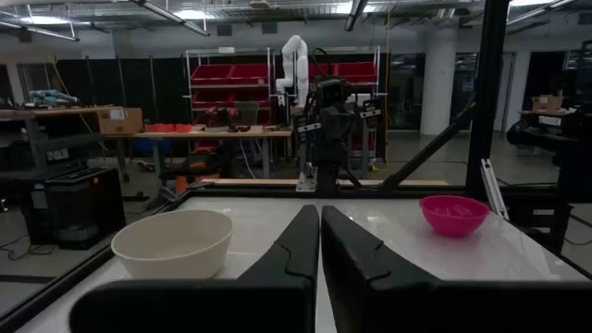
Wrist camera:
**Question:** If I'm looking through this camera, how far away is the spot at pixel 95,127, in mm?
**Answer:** About 3468 mm from the camera.

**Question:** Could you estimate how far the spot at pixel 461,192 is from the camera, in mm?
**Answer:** Depth: 757 mm.

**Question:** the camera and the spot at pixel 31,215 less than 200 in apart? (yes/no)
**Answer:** Yes

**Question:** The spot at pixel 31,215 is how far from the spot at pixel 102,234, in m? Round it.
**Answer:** Around 0.53 m, point to point.

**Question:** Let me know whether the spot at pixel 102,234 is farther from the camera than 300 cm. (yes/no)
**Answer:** No

